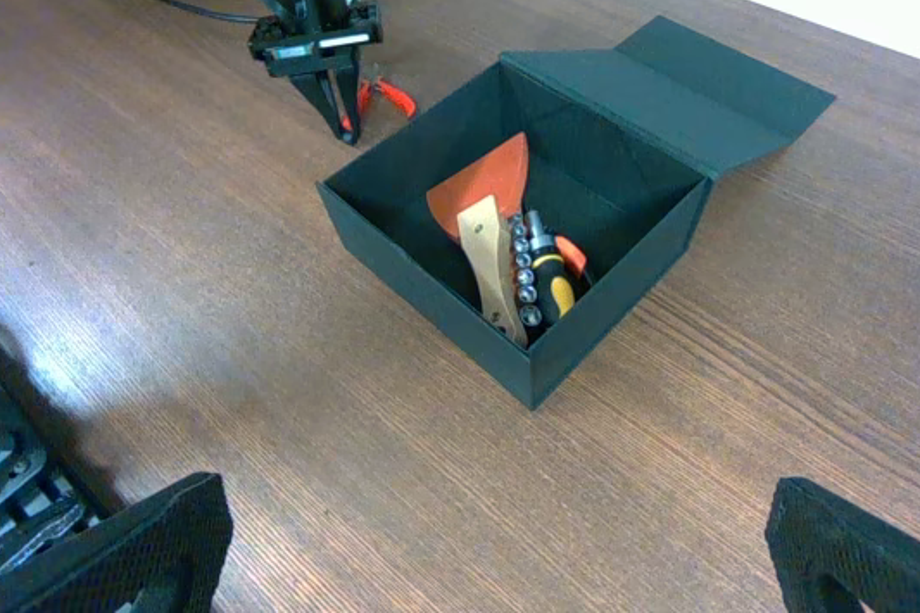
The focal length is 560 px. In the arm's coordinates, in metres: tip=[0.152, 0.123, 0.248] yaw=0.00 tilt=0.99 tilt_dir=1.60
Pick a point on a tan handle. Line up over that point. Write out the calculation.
Tan handle: at (485, 233)
Where the gripper would land: (517, 605)
Error right in the image ≈ -0.019 m
Error up in the image ≈ 0.236 m
Image right, in the arm's axes = (cos(yaw), sin(yaw)) = (cos(0.00), sin(0.00)) = (1.000, 0.000)
Image up, in the arm's axes = (-sin(yaw), cos(yaw)) = (0.000, 1.000)
Move = error right × image right + error up × image up = -0.019 × (1.000, 0.000) + 0.236 × (0.000, 1.000) = (-0.019, 0.236) m
Goal = tip + move = (0.152, 0.123) + (-0.019, 0.236) = (0.133, 0.359) m
Distance to move = √((-0.019)² + 0.236²) = 0.237 m
Lined up before the move (within 0.02 m)? 0.237 ≥ 0.02, so no
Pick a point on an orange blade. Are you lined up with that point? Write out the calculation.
Orange blade: at (496, 173)
Where the gripper would land: (517, 605)
Error right in the image ≈ -0.012 m
Error up in the image ≈ 0.292 m
Image right, in the arm's axes = (cos(yaw), sin(yaw)) = (cos(0.00), sin(0.00)) = (1.000, 0.000)
Image up, in the arm's axes = (-sin(yaw), cos(yaw)) = (0.000, 1.000)
Move = error right × image right + error up × image up = -0.012 × (1.000, 0.000) + 0.292 × (0.000, 1.000) = (-0.012, 0.292) m
Goal = tip + move = (0.152, 0.123) + (-0.012, 0.292) = (0.140, 0.415) m
Distance to move = √((-0.012)² + 0.292²) = 0.292 m
Lined up (within 0.02 m)? 0.292 ≥ 0.02, so no
